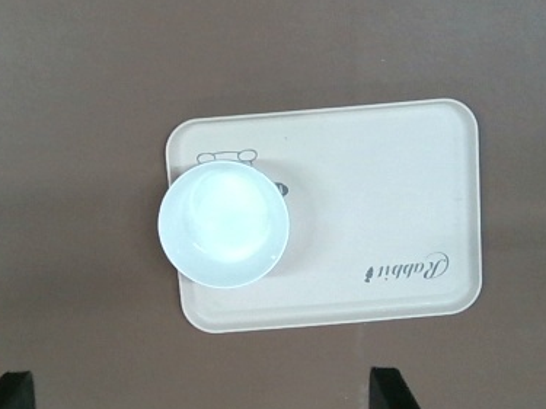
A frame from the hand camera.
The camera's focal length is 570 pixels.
- Find a white bowl. Give the pixel, then the depth in inches.
- (223, 227), 21.7 inches
- Locate the cream tray with one point.
- (395, 175)
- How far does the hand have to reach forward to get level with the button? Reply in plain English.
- I can't see the button here.
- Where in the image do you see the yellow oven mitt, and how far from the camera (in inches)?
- This image doesn't seem to have a yellow oven mitt in it.
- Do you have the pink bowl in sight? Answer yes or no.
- no
